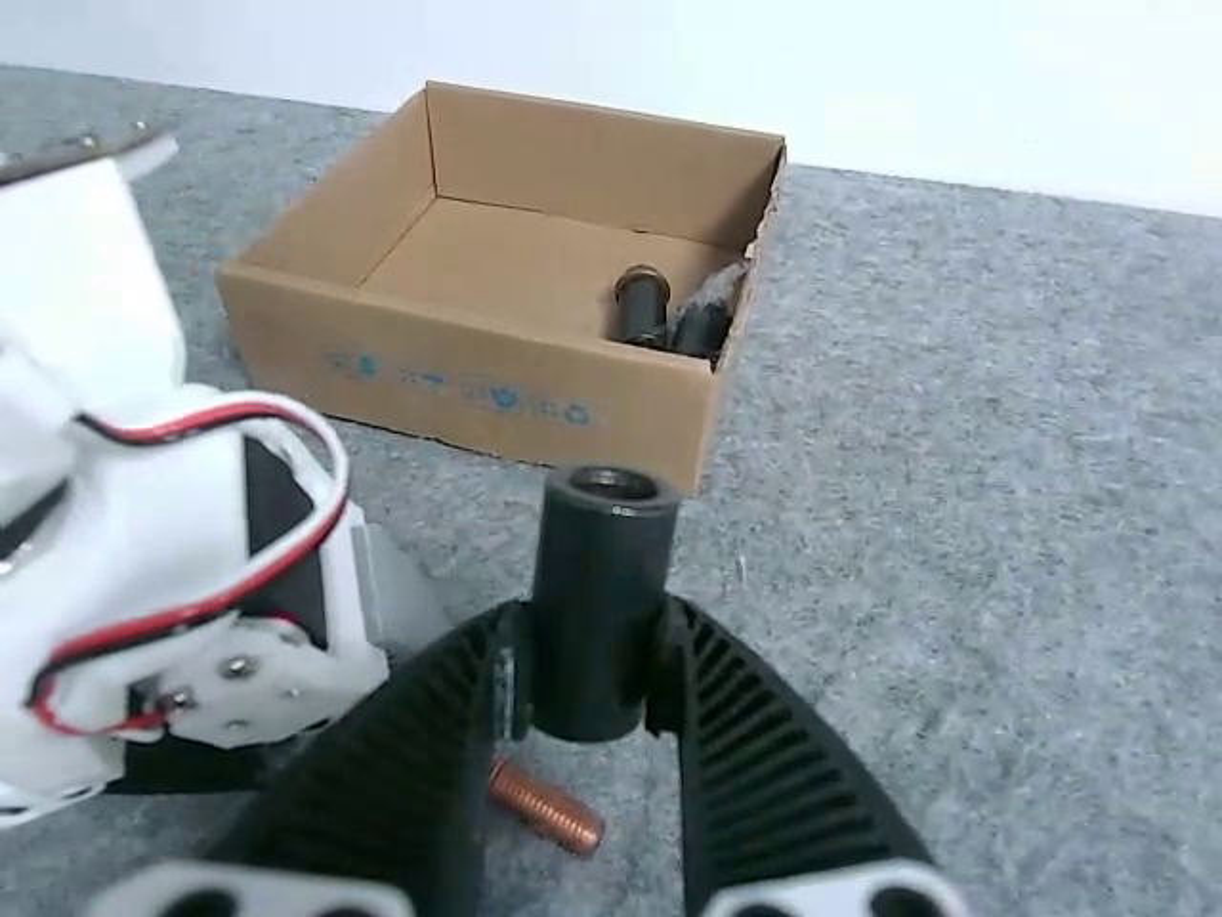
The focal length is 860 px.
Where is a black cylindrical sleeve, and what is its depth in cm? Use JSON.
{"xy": [594, 556], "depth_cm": 12.3}
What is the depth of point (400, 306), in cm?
24.2
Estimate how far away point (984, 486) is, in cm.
27.2
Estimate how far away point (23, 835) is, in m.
0.187
